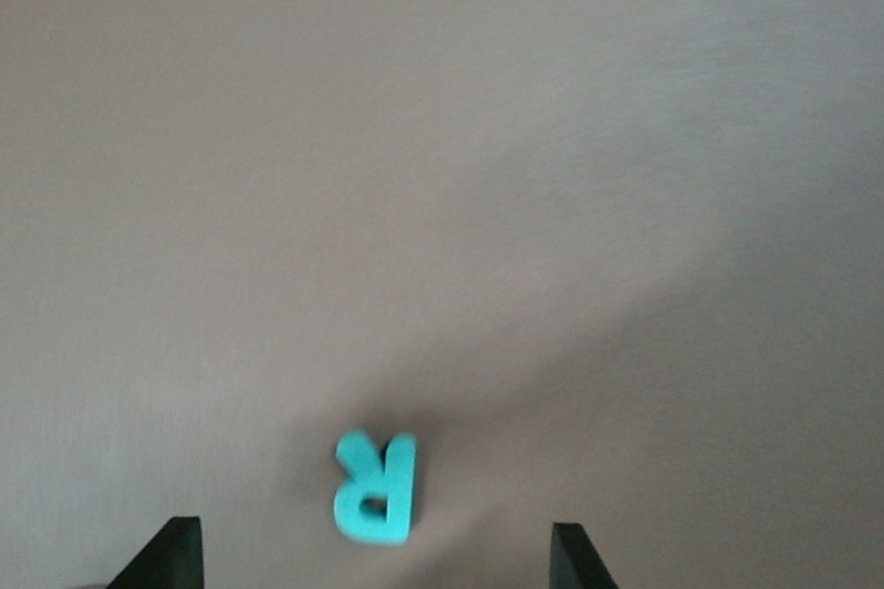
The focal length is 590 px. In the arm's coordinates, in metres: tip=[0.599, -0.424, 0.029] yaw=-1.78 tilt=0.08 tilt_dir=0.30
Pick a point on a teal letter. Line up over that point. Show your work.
Teal letter: at (373, 501)
Going straight down, the gripper lands at: (386, 516)
Error right in the picture ≈ -0.005 m
Error up in the picture ≈ 0.003 m
Picture right, in the arm's axes = (cos(yaw), sin(yaw)) = (cos(-1.78), sin(-1.78)) = (-0.208, -0.978)
Picture up, in the arm's axes = (-sin(yaw), cos(yaw)) = (0.978, -0.208)
Move = error right * picture right + error up * picture up = -0.005 * (-0.208, -0.978) + 0.003 * (0.978, -0.208) = (0.004, 0.004) m
Goal = tip + move = (0.599, -0.424) + (0.004, 0.004) = (0.603, -0.420) m
Distance to move = sqrt(0.004^2 + 0.004^2) = 0.006 m
Lined up to begin with (within 0.02 m)? 0.006 < 0.02, so yes
